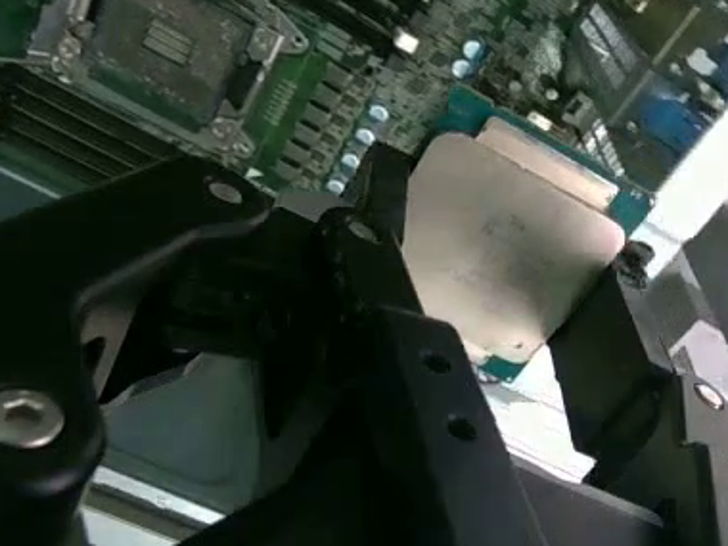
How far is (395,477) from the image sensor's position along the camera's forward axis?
72 millimetres

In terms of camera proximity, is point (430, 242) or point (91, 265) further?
point (430, 242)

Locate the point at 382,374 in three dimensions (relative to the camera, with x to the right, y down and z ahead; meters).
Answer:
(0.002, 0.011, 0.082)

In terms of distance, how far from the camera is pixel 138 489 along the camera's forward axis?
0.265 meters

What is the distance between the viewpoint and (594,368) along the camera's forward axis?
135 mm

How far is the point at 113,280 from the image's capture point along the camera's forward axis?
0.083 m

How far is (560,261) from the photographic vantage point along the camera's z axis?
14.3cm

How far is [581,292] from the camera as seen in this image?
0.480ft

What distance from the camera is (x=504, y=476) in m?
0.073

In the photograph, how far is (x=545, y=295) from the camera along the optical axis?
14.7 cm

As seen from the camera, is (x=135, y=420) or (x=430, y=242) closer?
(x=430, y=242)

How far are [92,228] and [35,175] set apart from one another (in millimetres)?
317

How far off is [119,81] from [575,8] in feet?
0.659

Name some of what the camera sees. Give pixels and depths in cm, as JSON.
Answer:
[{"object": "empty cpu socket", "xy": [159, 27], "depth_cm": 33.2}]

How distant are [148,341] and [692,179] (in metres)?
0.141

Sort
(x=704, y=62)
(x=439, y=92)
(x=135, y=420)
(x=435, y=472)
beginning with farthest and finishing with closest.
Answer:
1. (x=439, y=92)
2. (x=135, y=420)
3. (x=704, y=62)
4. (x=435, y=472)

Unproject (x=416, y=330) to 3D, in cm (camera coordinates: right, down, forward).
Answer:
(0.6, 0.7, 8.9)

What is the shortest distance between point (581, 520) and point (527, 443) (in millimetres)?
385
